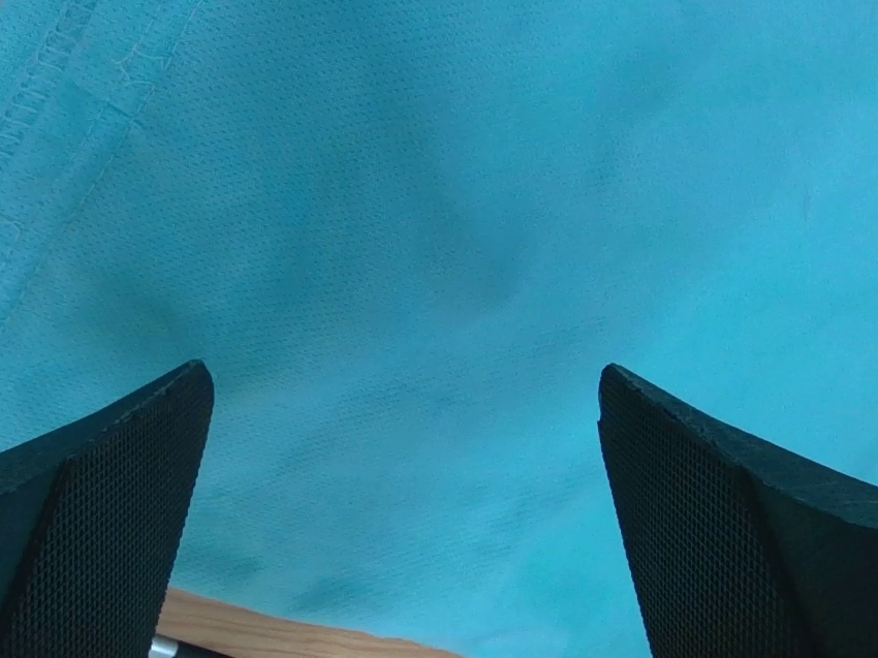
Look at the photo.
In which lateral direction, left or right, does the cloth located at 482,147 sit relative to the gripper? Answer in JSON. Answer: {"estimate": "right"}
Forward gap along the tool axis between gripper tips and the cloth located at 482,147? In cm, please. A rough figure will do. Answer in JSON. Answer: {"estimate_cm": 5}
